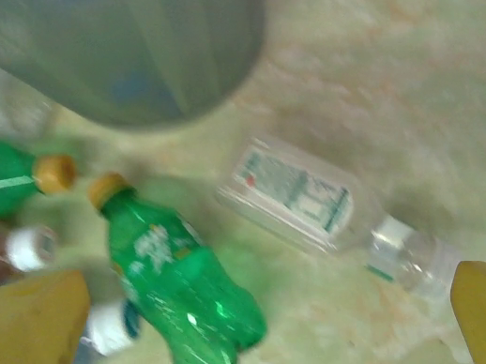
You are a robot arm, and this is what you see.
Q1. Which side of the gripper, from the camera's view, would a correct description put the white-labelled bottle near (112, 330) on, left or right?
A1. Left.

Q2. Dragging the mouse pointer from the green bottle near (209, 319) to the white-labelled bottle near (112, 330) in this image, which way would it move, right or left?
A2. Left.

